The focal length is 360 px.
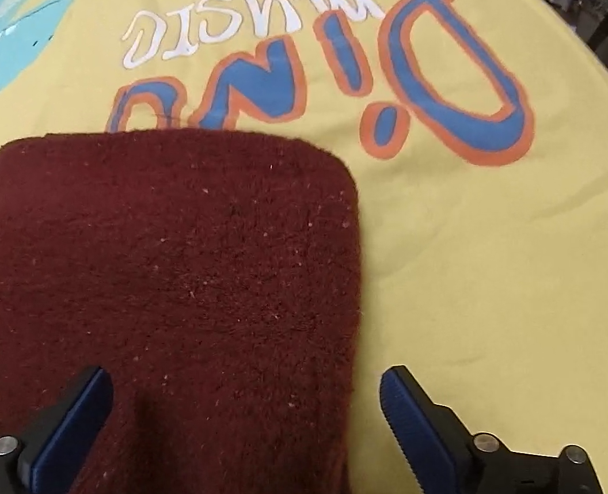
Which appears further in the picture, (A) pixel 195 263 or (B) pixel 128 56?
(B) pixel 128 56

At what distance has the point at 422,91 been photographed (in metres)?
0.246

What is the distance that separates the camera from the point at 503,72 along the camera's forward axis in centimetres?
25.5

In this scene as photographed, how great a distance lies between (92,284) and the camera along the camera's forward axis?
0.145 m

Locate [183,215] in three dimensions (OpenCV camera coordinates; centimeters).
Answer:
(-5.6, -1.5, 15.9)

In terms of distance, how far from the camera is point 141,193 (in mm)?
164

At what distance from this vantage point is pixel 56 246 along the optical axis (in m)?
0.151

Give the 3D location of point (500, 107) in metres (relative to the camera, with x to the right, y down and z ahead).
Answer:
(0.161, -0.112, 0.238)

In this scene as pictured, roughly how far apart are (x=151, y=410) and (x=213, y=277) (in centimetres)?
6.2

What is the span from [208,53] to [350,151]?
169mm

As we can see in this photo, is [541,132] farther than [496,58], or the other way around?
[496,58]

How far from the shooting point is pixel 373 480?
6.28 inches

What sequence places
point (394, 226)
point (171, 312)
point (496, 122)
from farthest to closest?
point (496, 122)
point (394, 226)
point (171, 312)

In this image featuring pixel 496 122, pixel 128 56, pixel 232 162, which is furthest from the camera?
pixel 128 56

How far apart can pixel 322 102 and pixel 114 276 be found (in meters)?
0.183

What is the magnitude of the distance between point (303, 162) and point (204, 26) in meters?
0.240

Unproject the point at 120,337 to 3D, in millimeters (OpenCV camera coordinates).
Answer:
(-78, 39, 135)

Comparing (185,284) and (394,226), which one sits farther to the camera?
(394,226)

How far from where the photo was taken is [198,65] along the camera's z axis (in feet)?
0.898

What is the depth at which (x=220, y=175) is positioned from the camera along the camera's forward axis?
16.9 centimetres

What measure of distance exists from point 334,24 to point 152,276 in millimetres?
281

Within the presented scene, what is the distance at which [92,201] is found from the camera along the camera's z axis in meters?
0.162

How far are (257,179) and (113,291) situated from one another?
0.283ft
